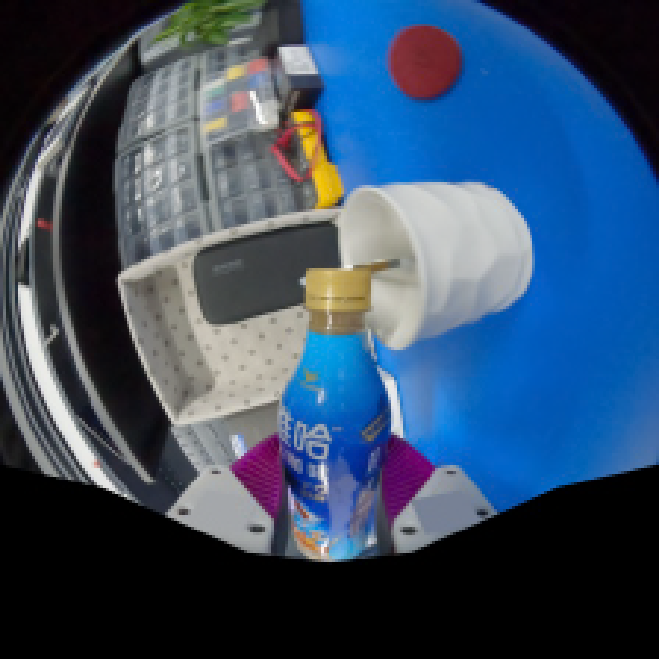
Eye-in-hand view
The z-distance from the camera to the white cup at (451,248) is 3in.
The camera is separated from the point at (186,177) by 13in.
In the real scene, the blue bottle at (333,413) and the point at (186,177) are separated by 18in, point to point.
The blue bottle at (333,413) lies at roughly 4in from the camera.
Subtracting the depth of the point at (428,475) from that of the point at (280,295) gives 10in.
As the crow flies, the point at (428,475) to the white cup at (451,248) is 4in.
